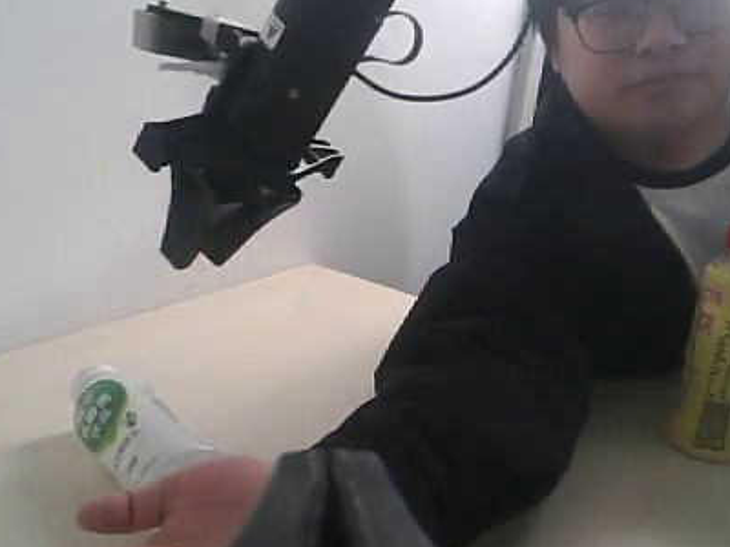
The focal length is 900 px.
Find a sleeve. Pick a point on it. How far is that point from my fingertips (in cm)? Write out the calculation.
Where the fingertips would meet: pixel (339, 519), depth: about 12.0 cm
Sleeve: pixel (473, 420), depth: about 56.1 cm
Forward = object depth - fingertip depth = 56.1 - 12.0 = 44.1 cm
Right of the fingertips: about 9.0 cm
Down from the fingertips: about 5.6 cm
Straight-line distance = sqrt(forward^2 + right^2 + down^2) = sqrt(44.1^2 + 9.0^2 + 5.6^2) = 45.4 cm
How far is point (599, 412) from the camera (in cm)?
81.9
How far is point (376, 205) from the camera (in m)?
1.332
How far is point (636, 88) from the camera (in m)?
0.672
